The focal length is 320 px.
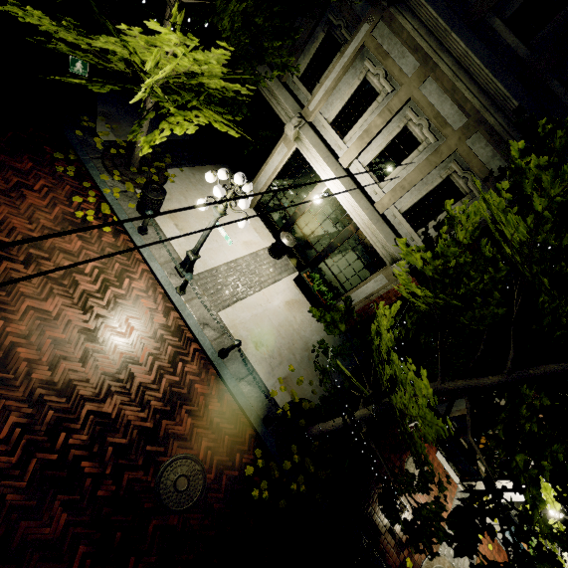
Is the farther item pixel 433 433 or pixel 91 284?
pixel 91 284

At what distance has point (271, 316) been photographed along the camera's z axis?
965 centimetres

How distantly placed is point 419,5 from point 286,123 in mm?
3901

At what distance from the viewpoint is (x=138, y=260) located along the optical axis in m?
8.40

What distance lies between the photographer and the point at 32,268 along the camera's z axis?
6966 millimetres

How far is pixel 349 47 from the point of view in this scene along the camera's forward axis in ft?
25.0

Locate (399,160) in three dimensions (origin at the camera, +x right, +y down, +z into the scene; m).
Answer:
(2.92, -3.11, 7.96)

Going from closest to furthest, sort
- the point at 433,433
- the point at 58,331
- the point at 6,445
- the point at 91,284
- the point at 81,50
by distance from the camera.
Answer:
1. the point at 433,433
2. the point at 6,445
3. the point at 58,331
4. the point at 91,284
5. the point at 81,50

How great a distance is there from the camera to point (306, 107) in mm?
8834

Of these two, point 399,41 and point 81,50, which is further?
point 81,50

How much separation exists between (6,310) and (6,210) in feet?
8.24

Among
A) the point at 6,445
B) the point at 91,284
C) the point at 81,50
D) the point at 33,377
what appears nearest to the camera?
the point at 6,445

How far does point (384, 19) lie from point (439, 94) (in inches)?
82.7

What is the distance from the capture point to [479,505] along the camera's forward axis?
3111 millimetres

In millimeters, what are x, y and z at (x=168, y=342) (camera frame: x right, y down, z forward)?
(-2795, 1424, 7767)

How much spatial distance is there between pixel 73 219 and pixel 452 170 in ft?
30.2

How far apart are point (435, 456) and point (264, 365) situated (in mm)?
6742

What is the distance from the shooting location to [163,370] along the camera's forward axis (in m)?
7.39

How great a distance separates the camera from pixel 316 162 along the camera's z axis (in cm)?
916

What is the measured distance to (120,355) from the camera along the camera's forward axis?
707cm

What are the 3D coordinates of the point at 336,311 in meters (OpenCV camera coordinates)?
(0.92, 0.48, 5.53)

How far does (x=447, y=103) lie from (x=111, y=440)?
9.80m

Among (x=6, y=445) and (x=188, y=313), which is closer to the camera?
(x=6, y=445)
